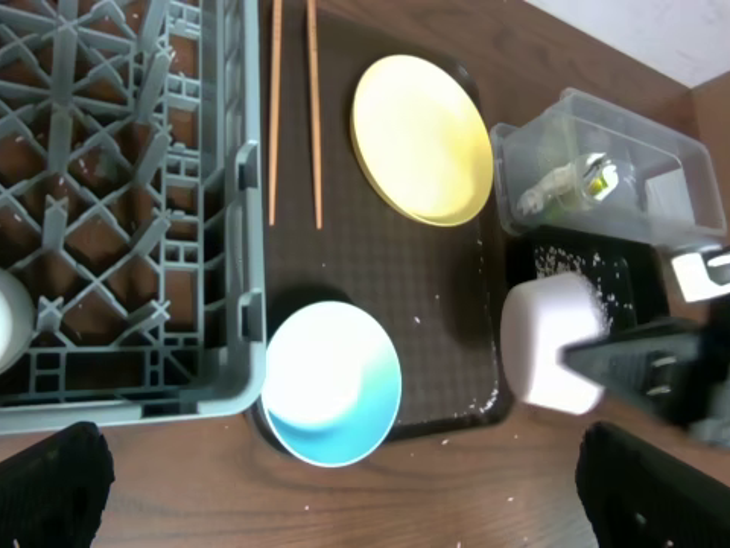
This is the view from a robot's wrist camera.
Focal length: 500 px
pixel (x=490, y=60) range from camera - 632 millimeters.
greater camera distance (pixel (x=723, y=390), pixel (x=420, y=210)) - Pixel (x=420, y=210).
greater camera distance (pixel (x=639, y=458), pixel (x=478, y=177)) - Pixel (x=478, y=177).
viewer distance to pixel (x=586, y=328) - 385 millimeters.
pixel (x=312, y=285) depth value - 424 millimeters.
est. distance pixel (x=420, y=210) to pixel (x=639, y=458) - 437 millimeters.
